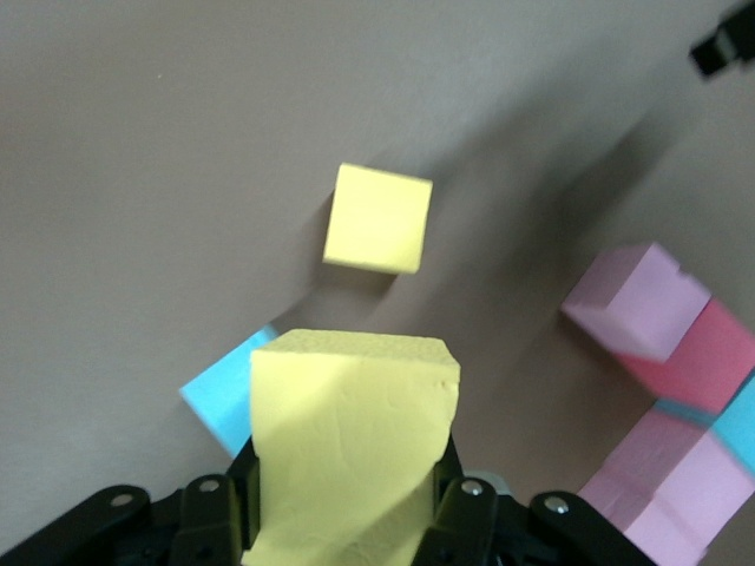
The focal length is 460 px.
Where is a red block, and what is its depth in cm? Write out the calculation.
Position in the image: (711, 360)
Endpoints: (657, 395), (734, 318)
Apparent size = sqrt((734 - 657)^2 + (395 - 318)^2) = 109 px
True size: about 8.4 cm
Depth = focal length * true size / apparent size = 460 * 8.4 / 109 = 35.4 cm
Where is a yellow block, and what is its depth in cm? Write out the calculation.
Position in the image: (379, 215)
Endpoints: (370, 268), (386, 172)
Apparent size = sqrt((386 - 370)^2 + (268 - 172)^2) = 97 px
True size: about 6.2 cm
Depth = focal length * true size / apparent size = 460 * 6.2 / 97 = 29.4 cm
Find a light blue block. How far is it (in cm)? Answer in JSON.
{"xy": [216, 394], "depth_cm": 27.7}
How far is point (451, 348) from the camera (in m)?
0.36
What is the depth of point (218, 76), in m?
0.33
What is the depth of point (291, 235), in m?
0.34
